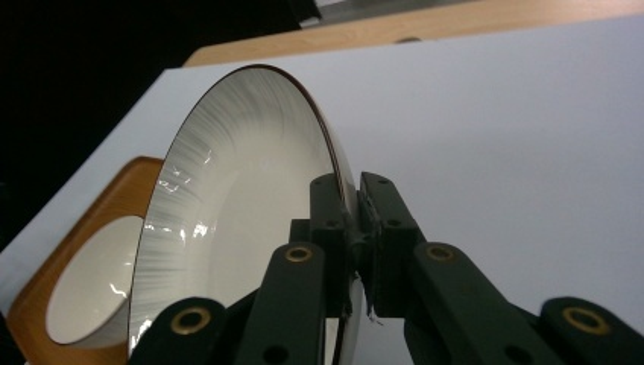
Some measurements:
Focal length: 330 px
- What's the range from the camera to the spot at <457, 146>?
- 283 mm
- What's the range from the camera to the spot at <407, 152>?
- 304 mm
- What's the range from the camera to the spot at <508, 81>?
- 300 mm
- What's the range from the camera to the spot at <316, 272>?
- 64 mm
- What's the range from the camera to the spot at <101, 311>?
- 305 mm
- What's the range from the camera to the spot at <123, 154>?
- 571 mm
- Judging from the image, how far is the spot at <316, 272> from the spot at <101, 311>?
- 332 mm
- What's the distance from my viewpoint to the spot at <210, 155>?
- 211 mm
